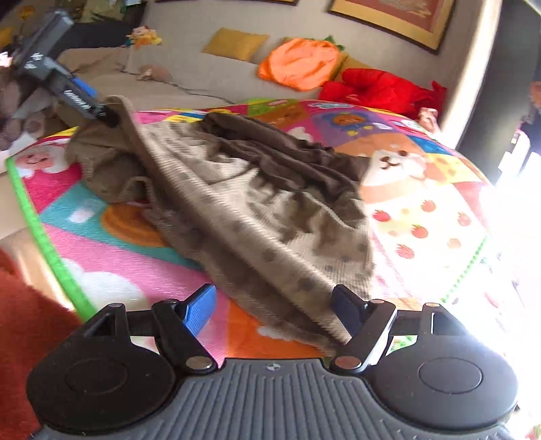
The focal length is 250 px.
How far from the camera would you say the spot at <423, 102> is in meters?
=> approx. 0.796 m
How much more distant from the viewpoint is the spot at <308, 150> than the spot at <219, 400> in meters?
=> approx. 0.348 m
Find which of the spot at <144, 93> and the spot at <434, 162> lies farther from the camera.
=> the spot at <144, 93>
Is the spot at <88, 64> less than 0.65 m out from the lens? (yes/no)
=> no
From this vantage point, how far off is the spot at <225, 332> in meters?
=> approx. 0.154 m
